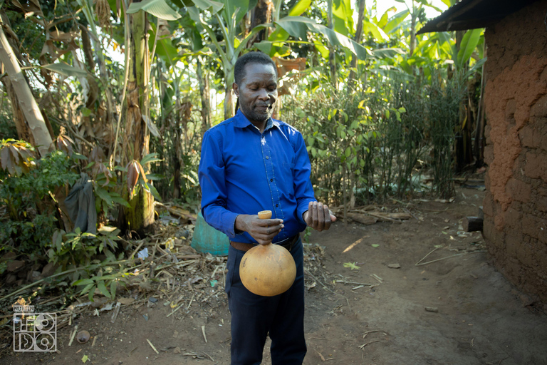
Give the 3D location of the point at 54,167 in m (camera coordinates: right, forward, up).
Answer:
(-2.11, 3.43, 0.15)

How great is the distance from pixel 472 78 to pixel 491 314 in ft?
20.1

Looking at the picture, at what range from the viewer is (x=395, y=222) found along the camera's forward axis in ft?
19.6

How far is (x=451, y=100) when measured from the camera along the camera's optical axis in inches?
246

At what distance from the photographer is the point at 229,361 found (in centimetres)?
299

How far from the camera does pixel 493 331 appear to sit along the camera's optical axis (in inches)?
126

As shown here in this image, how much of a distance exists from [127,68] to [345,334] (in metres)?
3.54

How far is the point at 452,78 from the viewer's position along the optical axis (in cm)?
663

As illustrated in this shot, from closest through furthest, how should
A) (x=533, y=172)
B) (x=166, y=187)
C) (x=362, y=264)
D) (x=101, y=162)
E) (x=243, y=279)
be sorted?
1. (x=243, y=279)
2. (x=533, y=172)
3. (x=101, y=162)
4. (x=362, y=264)
5. (x=166, y=187)

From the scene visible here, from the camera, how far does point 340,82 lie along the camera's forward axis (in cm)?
615

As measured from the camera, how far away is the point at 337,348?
3.14 meters

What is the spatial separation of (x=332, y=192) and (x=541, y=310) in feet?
12.4

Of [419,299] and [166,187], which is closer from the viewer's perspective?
[419,299]

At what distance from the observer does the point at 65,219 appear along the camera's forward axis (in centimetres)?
386

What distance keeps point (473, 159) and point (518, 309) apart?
503cm

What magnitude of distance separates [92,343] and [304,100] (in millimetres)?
4733

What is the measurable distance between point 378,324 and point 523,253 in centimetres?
153

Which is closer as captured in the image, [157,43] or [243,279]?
[243,279]

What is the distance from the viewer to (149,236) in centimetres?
454

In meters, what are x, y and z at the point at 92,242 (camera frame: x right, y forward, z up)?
(-1.94, 3.83, -0.64)

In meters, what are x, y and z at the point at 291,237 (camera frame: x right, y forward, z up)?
(0.10, 2.04, -0.32)

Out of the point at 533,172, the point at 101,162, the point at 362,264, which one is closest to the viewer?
the point at 533,172

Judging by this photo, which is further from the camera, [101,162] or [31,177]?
[101,162]
